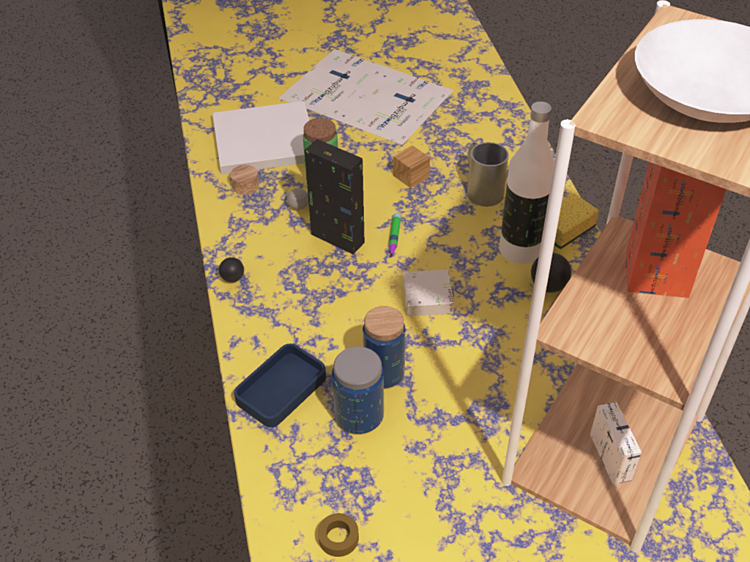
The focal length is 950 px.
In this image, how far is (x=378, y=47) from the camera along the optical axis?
2.098 m

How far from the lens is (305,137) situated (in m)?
1.715

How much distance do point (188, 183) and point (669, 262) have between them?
229.9 centimetres

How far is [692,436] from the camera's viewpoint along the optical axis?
1.398 metres

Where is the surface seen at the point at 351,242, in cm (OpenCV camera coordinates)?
(-4.0, -6.6, 163.9)

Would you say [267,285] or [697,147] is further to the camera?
[267,285]

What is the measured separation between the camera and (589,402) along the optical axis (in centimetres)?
142.8

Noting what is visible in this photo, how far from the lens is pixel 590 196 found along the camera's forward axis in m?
3.118

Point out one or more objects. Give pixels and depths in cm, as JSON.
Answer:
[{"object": "box", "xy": [261, 136], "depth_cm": 185.4}]

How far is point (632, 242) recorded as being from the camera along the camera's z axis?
3.813 ft

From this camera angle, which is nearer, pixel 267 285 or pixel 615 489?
pixel 615 489

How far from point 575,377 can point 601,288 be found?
32.6 centimetres

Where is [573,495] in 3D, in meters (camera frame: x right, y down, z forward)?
(0.274, 0.298, 1.321)

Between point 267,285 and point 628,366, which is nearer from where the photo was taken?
point 628,366

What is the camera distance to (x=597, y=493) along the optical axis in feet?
4.341

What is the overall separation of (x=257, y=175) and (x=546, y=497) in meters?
0.805

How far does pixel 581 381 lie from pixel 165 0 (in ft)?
4.558

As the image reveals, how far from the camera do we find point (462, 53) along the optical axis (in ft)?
6.829
